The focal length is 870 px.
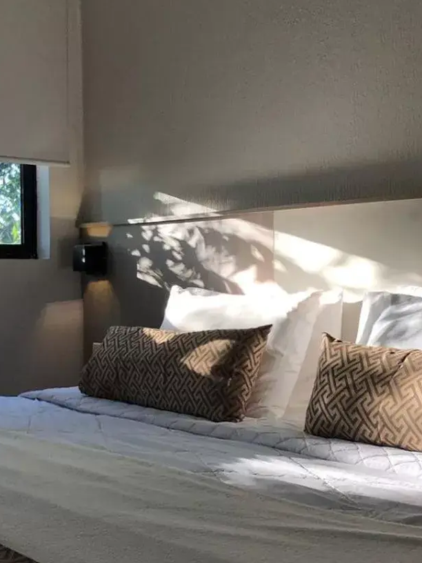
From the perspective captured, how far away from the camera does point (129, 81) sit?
151 inches

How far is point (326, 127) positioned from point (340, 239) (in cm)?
41

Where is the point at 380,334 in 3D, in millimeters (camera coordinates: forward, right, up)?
(2404, 462, -147)

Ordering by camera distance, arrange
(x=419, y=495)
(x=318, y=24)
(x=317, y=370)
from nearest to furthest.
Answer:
(x=419, y=495)
(x=317, y=370)
(x=318, y=24)

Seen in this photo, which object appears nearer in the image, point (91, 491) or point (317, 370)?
point (91, 491)

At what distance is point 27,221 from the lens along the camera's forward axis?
161 inches

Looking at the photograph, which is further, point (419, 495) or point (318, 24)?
point (318, 24)

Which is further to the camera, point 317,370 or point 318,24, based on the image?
point 318,24

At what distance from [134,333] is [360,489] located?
1301mm

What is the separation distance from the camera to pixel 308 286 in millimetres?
3020

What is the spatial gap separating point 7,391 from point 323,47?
6.65 feet

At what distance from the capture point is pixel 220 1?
11.1ft

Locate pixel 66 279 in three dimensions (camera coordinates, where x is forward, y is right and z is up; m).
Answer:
(4.07, -0.69, 0.01)

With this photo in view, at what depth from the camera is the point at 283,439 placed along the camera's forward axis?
2.24 meters

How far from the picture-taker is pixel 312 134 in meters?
3.07

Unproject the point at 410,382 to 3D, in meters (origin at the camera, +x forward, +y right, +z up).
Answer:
(2.07, 0.47, -0.24)

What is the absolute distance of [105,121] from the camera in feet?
13.0

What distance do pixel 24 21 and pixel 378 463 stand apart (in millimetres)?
2766

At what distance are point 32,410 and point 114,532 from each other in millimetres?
1375

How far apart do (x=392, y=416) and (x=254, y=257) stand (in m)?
1.26

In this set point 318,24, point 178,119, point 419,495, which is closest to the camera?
point 419,495

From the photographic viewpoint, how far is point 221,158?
3.41 meters

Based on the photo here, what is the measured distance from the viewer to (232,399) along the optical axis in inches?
99.7
